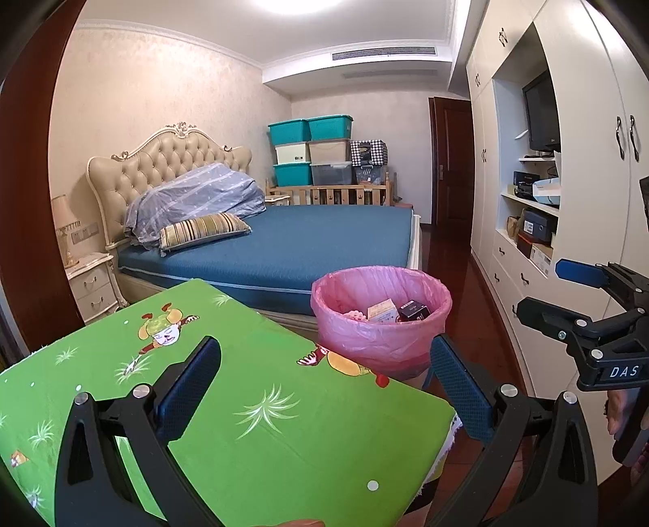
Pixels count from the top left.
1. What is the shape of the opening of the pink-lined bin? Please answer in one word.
Round
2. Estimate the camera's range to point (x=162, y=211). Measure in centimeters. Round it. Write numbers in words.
One hundred forty-three centimetres.
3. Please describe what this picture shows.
The picture shows a bedroom with a blue-covered bed, stacked storage boxes, white cabinets, a table with a green cover and a pink-lined bin, with black gripper parts in the foreground.
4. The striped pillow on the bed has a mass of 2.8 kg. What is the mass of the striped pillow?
2.8 kg
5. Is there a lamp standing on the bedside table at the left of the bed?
Yes, a lamp stands on the bedside table.
